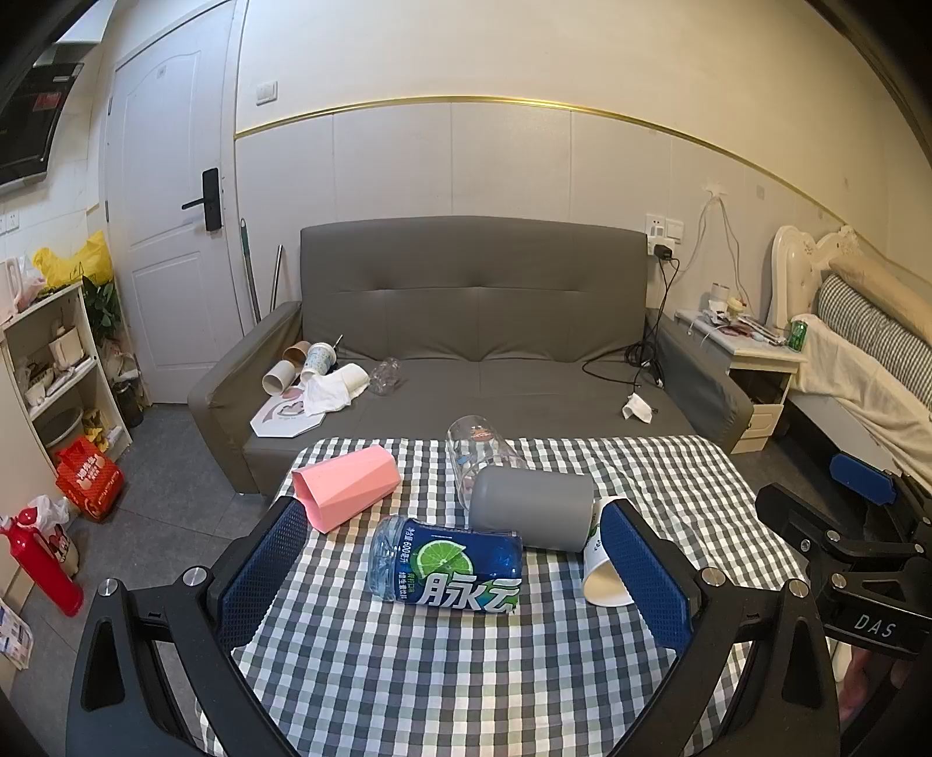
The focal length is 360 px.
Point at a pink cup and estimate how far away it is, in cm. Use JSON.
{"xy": [335, 490], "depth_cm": 30.3}
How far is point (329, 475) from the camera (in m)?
0.310
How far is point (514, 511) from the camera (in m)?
0.281
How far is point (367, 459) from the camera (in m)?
0.341
